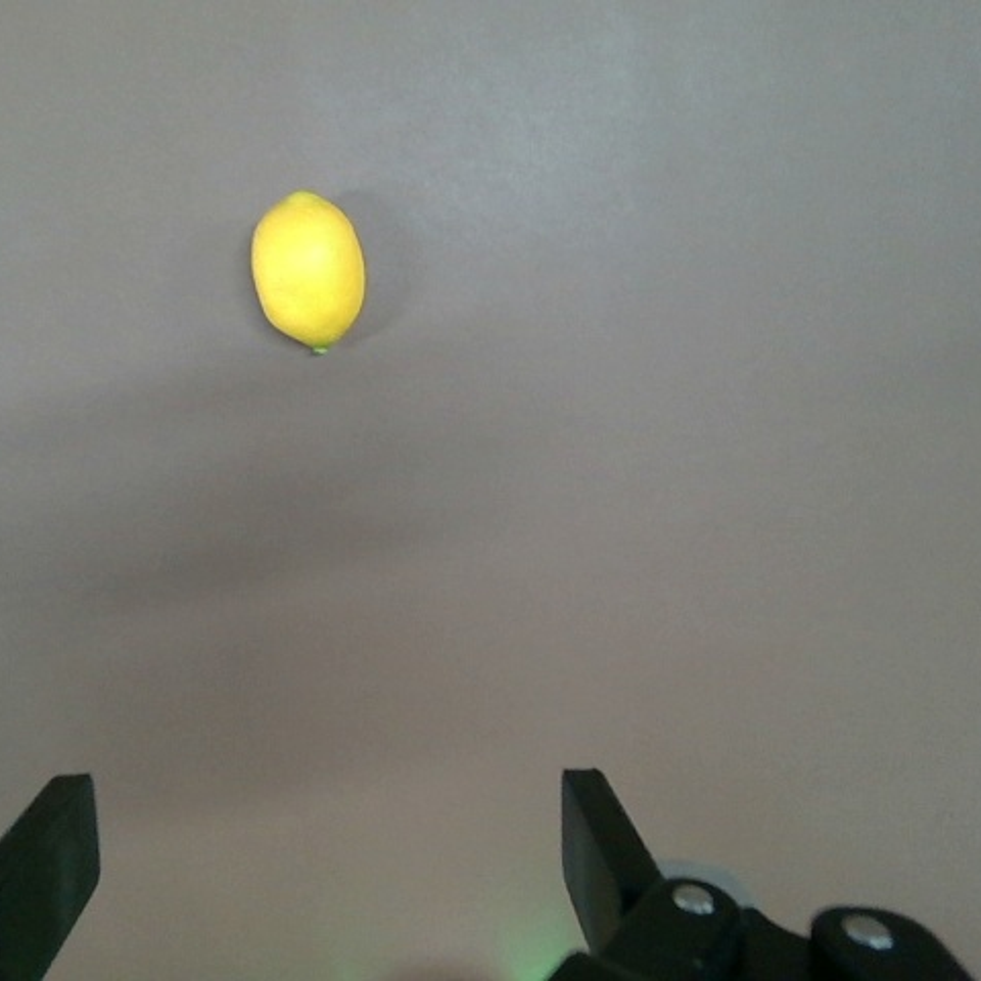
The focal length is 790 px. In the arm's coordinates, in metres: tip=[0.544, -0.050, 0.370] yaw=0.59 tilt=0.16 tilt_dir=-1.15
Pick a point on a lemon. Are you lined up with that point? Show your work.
Lemon: at (307, 260)
Spot straight below the gripper: (375, 429)
Error right in the image ≈ -0.035 m
Error up in the image ≈ 0.108 m
Image right, in the arm's axes = (cos(yaw), sin(yaw)) = (cos(0.59), sin(0.59)) = (0.831, 0.556)
Image up, in the arm's axes = (-sin(yaw), cos(yaw)) = (-0.556, 0.831)
Move = error right × image right + error up × image up = -0.035 × (0.831, 0.556) + 0.108 × (-0.556, 0.831) = (-0.089, 0.070) m
Target = tip + move = (0.544, -0.050) + (-0.089, 0.070) = (0.455, 0.020) m
Distance to move = √((-0.089)² + 0.070²) = 0.113 m
Lined up (within 0.02 m)? 0.113 ≥ 0.02, so no
